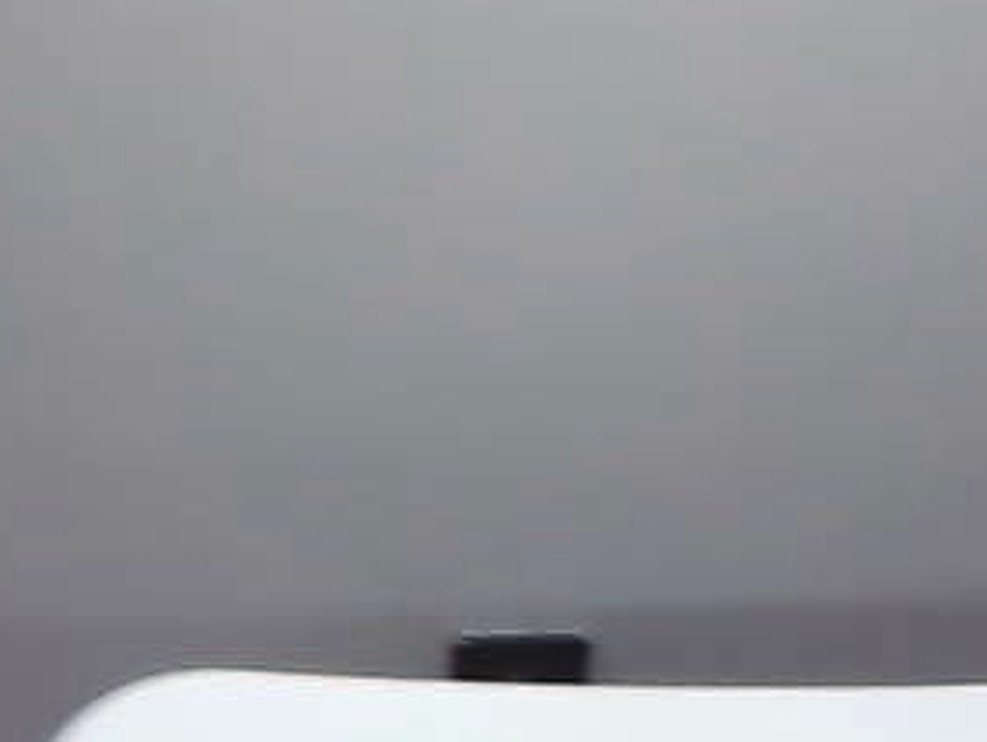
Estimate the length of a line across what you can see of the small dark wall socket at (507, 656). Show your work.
True span ≈ 8.7 cm
Opposite edges: (449, 656), (589, 656)
Span in pixels = 589 − 449 = 140 px
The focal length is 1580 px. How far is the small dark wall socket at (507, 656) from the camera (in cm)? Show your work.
Depth = focal length × true span ÷ span in pixels = 1580 × 8.7 ÷ 140 = 98.2 cm
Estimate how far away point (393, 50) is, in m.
0.793
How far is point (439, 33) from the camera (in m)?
0.792
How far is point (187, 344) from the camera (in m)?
0.852
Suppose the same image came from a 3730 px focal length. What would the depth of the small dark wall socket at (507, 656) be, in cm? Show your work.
Depth = focal length × true span ÷ span in pixels = 3730 × 8.7 ÷ 140 = 231.8 cm
